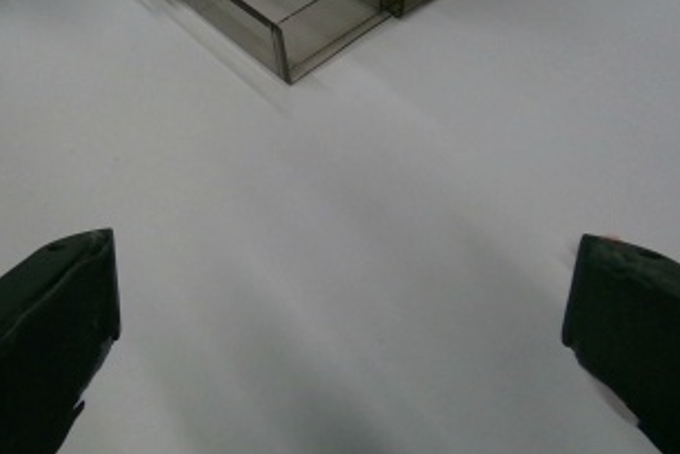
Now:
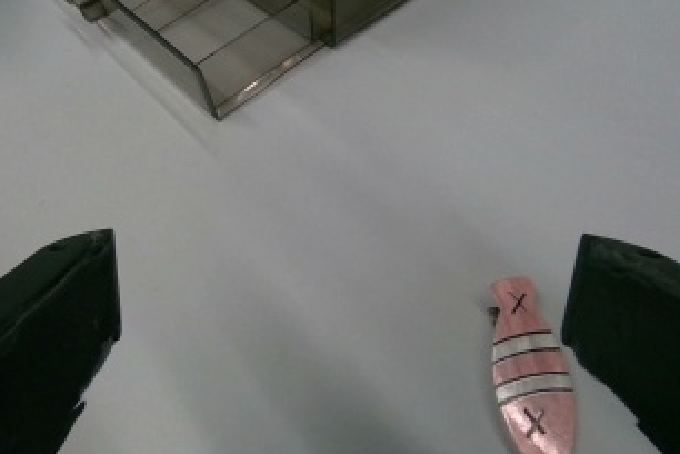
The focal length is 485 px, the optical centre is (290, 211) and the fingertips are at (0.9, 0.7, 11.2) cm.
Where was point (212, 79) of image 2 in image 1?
[287, 41]
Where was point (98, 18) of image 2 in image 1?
out of view
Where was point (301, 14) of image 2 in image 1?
out of view
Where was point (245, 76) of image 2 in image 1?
[315, 43]
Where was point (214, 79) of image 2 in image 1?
[287, 42]
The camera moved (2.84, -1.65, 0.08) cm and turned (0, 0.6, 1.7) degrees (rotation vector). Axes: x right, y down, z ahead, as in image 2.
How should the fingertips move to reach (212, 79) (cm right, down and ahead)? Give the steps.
Same point in image 1: (287, 41)
Lens distortion: small
With the camera's turn undone = (287, 41) rotated by (0, -0.6, -1.7) degrees = (277, 41)
Disparity in x = 277 − 212 = 65 px
Pixels from centre = 277 − 290 = -13 px
Depth = (focal length × move right − pixels from centre × move ahead) ÷ disparity = (485 × 2.84 − (-13) × 0.08) ÷ 65 = (1377.4 − (-1.04)) ÷ 65 = 1378.44 ÷ 65 = 21.2 cm
Right of the camera = (x − centre x) × depth ÷ focal length = (212 − 290) × 21.2 ÷ 485 = -3.4 cm
Down from the camera = (y − centre y) × depth ÷ focal length = (79 − 211) × 21.2 ÷ 485 = -5.8 cm
From the fingertips = (right, down, depth) − fingertips = (-3.4, -5.8, 21.2) − (0.9, 0.7, 11.2) = (-4.3, -6.5, 10.0) cm
Would the fingertips close on that exact spot? no
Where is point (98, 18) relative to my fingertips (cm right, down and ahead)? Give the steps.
Same point in image 1: out of view, so can't triangulate
Depth by eye ≈ 25.7 cm
Right of the camera = (x − centre x) × depth ÷ focal length = (98 − 290) × 25.7 ÷ 485 = -10.2 cm
Down from the camera = (y − centre y) × depth ÷ focal length = (18 − 211) × 25.7 ÷ 485 = -10.2 cm
From the fingertips = (right, down, depth) − fingertips = (-10.2, -10.2, 25.7) − (0.9, 0.7, 11.2) = (-11.1, -10.9, 14.5) cm
Would the fingertips close on that exact spot? no
